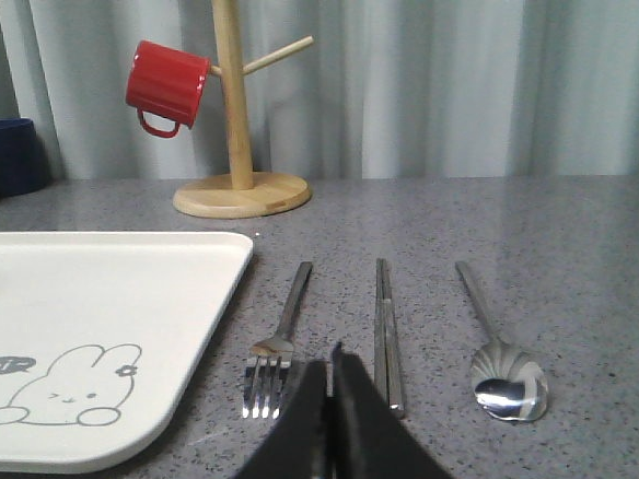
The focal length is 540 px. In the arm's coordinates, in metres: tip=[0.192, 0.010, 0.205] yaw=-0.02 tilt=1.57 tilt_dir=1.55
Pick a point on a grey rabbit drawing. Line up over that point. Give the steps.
Grey rabbit drawing: pixel (84, 387)
Going straight down, the gripper lands: below the picture
Error right in the picture ~ -0.135 m
Error up in the picture ~ 0.142 m
Picture right, in the arm's axes = (cos(yaw), sin(yaw)) = (cos(-0.02), sin(-0.02)) = (1.000, -0.020)
Picture up, in the arm's axes = (-sin(yaw), cos(yaw)) = (0.020, 1.000)
Move = error right * picture right + error up * picture up = -0.135 * (1.000, -0.020) + 0.142 * (0.020, 1.000) = (-0.132, 0.145) m
Target = tip + move = (0.192, 0.010) + (-0.132, 0.145) = (0.060, 0.155) m
Distance to move = sqrt((-0.132)**2 + 0.145**2) = 0.196 m
Lined up before the move (within 0.02 m)? 0.196 >= 0.02, so no
